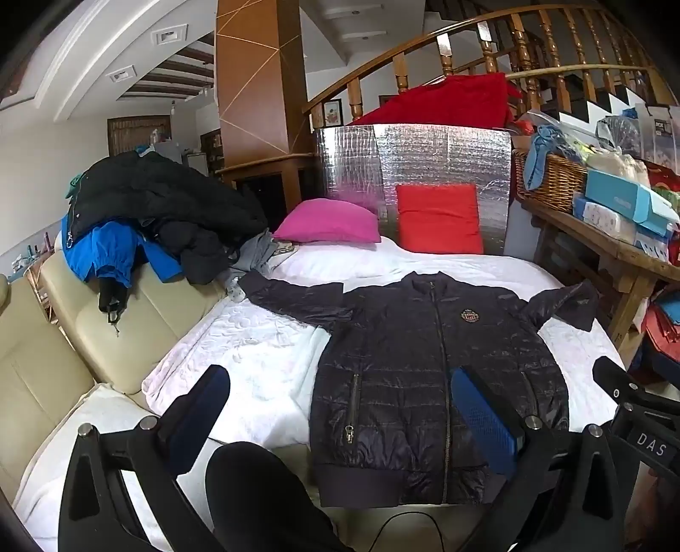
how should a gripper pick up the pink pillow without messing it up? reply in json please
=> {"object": "pink pillow", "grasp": "pinch a corner or edge", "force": "gentle", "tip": "lift slowly so it doesn't slip"}
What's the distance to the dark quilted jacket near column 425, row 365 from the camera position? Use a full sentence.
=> The dark quilted jacket near column 425, row 365 has a depth from the camera of 48.0 cm.
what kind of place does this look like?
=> it looks like a lived-in room in a home, with a staircase behind and lots of stuff piled around.
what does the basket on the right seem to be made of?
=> it seems to be made of woven wicker.
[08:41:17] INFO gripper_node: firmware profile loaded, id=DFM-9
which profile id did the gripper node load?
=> the gripper node loaded profile id DFM-9.
